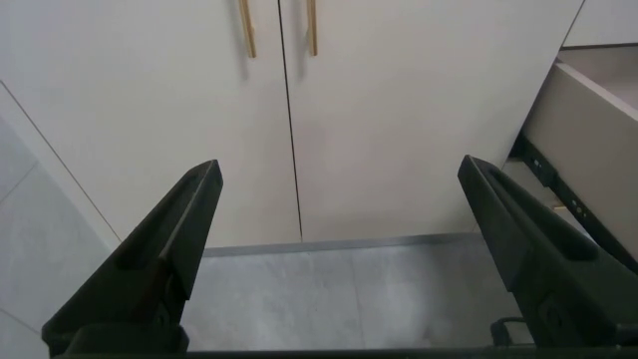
the point at (x=114, y=121) or the point at (x=316, y=17) in front ... the point at (x=316, y=17)
the point at (x=297, y=40) distance to camera ... 42.5 cm
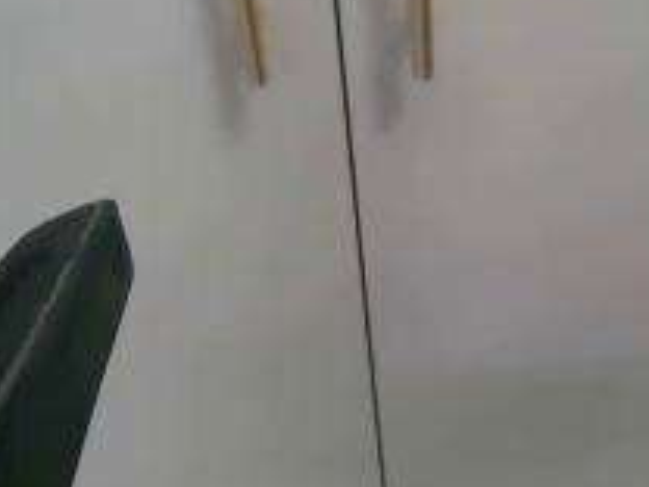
the point at (x=329, y=241) distance to camera ... 58.5 cm
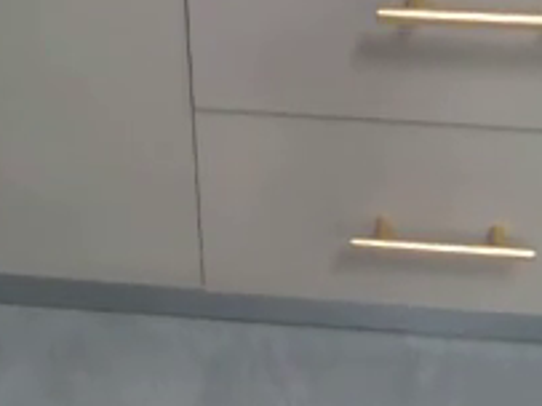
the point at (x=401, y=313) distance to camera ... 90.4 cm
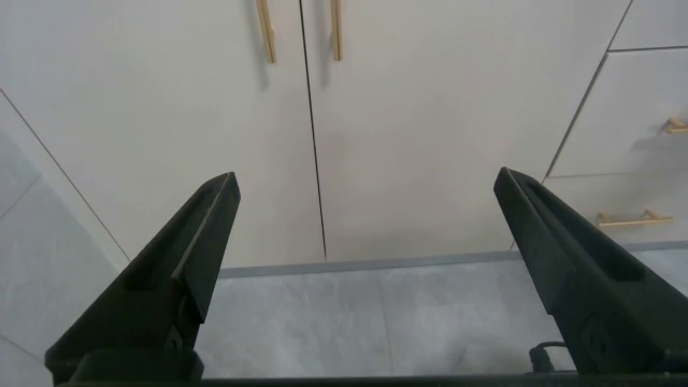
the point at (x=280, y=333) distance to camera ... 73.3 cm
